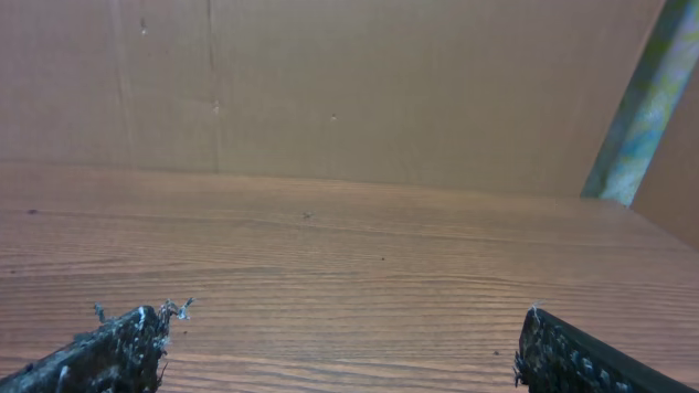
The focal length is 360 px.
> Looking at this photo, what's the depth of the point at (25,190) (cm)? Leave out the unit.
51.3
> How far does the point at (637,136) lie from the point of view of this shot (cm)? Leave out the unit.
61.8
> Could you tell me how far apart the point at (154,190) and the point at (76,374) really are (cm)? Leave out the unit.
54.7
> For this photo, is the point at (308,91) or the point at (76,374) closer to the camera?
point at (76,374)
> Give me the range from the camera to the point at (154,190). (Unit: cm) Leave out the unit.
54.6
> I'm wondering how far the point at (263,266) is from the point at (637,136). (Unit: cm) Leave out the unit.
66.1
